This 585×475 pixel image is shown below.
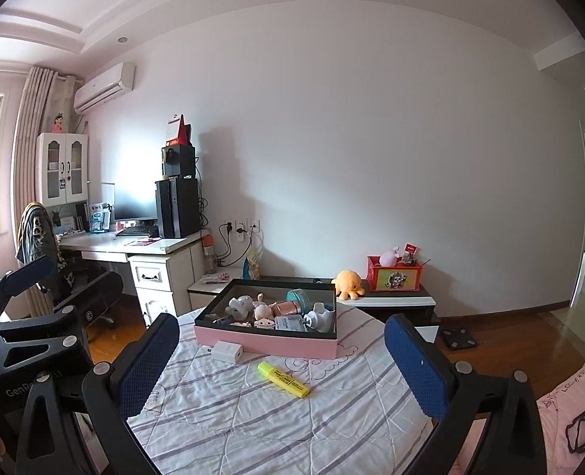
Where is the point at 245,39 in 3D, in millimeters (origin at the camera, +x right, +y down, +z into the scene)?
(-337, -1538, 1414)

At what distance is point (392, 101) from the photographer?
139.3 centimetres

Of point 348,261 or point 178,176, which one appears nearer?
point 178,176

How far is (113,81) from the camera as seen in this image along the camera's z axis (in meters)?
1.419

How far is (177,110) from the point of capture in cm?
158.6

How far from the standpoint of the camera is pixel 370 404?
0.294m

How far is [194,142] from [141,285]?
1074 millimetres

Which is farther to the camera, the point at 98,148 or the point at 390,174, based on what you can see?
the point at 98,148

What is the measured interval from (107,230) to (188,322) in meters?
1.943

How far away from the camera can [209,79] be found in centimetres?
151.2

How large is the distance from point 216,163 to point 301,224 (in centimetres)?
73.6

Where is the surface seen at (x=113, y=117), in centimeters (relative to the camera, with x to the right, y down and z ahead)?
(-168.2, -117.4, 166.9)

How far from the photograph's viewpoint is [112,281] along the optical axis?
114 mm

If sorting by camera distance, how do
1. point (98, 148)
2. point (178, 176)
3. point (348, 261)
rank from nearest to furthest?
point (178, 176) → point (348, 261) → point (98, 148)

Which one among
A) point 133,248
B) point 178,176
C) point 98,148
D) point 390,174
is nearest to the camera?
point 133,248

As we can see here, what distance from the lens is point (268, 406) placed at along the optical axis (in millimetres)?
303

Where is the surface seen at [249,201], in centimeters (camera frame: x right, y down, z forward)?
(-29.2, -24.5, 164.2)

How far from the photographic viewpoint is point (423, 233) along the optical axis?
4.999ft

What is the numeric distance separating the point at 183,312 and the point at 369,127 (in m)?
1.668

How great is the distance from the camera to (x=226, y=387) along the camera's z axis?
33.6 centimetres

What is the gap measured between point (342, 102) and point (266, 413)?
167.8cm

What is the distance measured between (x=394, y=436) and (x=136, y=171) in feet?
7.361

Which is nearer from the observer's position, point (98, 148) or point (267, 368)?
point (267, 368)
